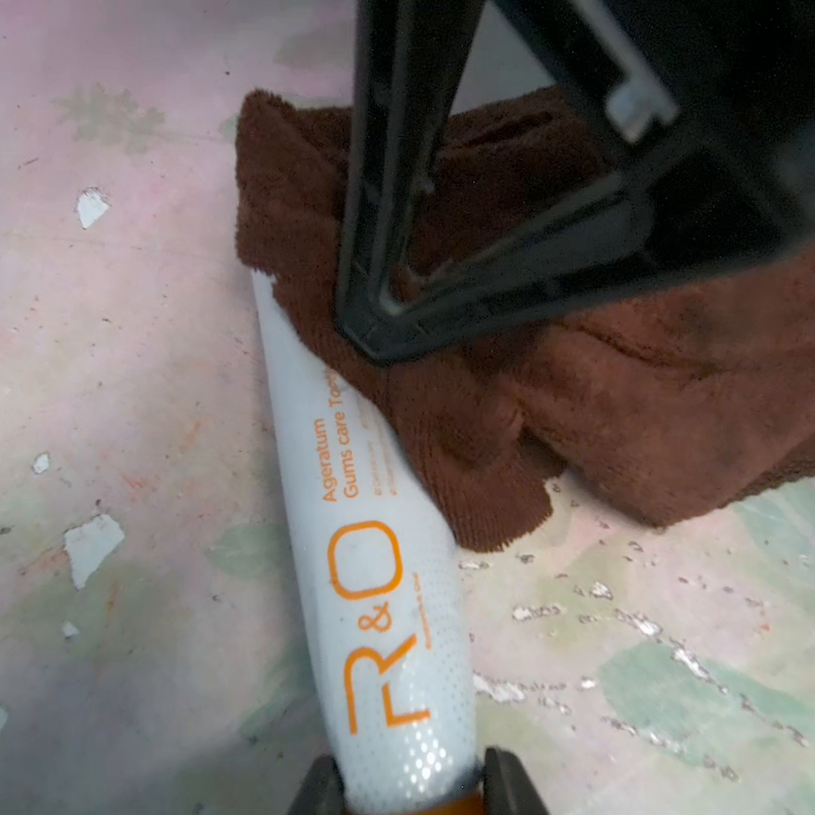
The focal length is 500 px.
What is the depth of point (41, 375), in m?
0.130
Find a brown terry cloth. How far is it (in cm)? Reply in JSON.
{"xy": [703, 392], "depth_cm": 11.6}
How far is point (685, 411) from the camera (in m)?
0.115
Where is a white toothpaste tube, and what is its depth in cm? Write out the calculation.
Pixel: (375, 549)
Edge pixels: (299, 591), (456, 566)
Size in pixels = √((456 − 299)² + (591 − 566)²) = 159 px
Physical size ≈ 3.1 cm
Depth = focal length × physical size / size in pixels = 500 × 3.1 / 159 = 9.7 cm
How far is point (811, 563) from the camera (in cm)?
12.1
